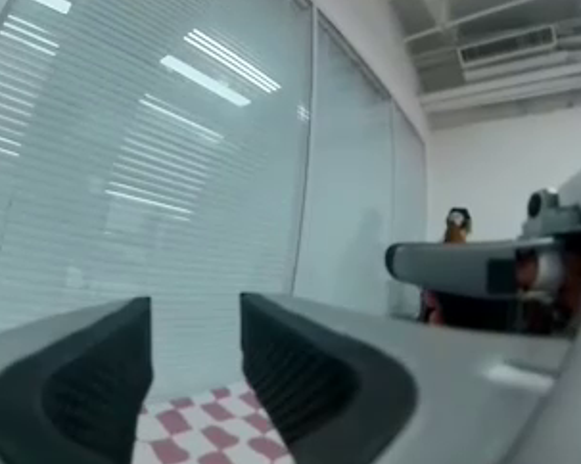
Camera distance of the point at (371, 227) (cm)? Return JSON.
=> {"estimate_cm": 184.8}
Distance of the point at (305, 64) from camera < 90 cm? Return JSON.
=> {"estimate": false}
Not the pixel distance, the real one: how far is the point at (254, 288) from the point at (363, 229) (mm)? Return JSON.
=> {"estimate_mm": 929}
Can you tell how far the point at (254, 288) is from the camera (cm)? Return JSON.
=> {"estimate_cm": 102.3}
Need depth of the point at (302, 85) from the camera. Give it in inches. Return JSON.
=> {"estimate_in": 47.1}
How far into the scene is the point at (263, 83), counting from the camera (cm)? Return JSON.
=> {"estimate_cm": 99.3}
